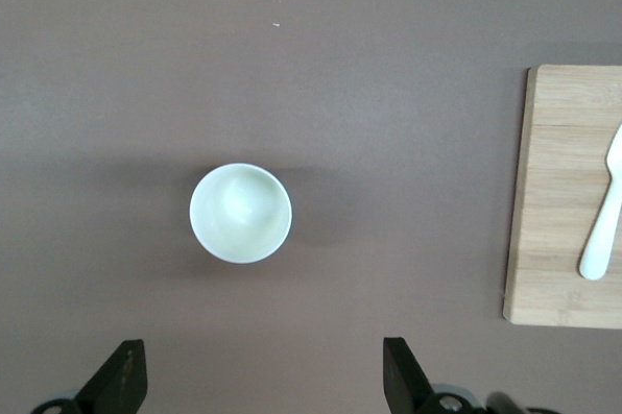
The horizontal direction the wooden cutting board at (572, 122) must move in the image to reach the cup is left.
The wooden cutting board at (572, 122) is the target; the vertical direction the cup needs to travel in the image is up.
